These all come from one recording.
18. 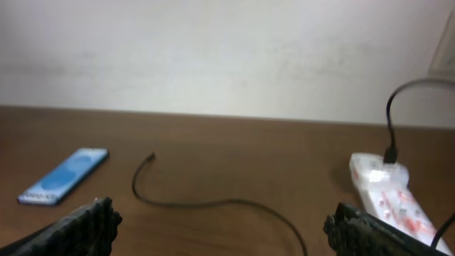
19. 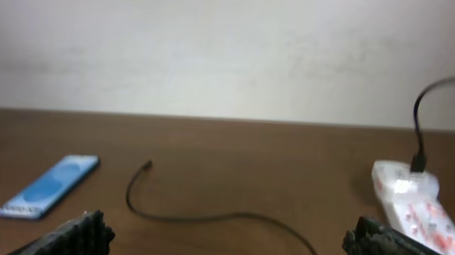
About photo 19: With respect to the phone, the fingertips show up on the right side of the frame.
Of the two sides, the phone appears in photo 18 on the left.
